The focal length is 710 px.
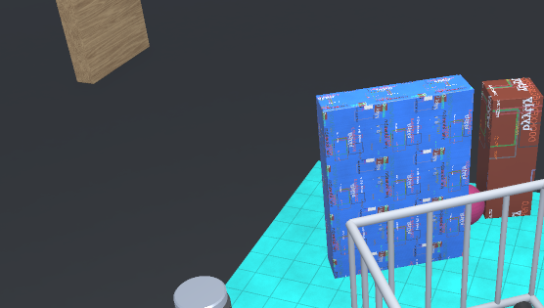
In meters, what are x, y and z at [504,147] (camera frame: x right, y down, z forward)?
(0.339, -0.010, 1.028)

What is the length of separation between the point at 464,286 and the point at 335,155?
0.232m

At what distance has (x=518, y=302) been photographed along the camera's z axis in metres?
0.914

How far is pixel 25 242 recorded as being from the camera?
260.7 cm

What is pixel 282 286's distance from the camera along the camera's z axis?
39.57 inches

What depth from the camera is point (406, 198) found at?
95.5 centimetres

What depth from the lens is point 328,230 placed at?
99.5cm

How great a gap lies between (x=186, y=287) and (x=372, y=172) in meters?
0.280

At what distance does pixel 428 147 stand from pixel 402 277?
0.650 ft

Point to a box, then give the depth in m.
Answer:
[395,166], 0.928 m

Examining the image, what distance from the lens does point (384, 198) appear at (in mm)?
950

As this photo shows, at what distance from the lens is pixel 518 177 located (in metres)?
1.054

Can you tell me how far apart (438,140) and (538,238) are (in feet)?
0.571

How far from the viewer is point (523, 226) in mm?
1066

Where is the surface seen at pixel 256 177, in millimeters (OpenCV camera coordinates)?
(-60, 94, 2841)
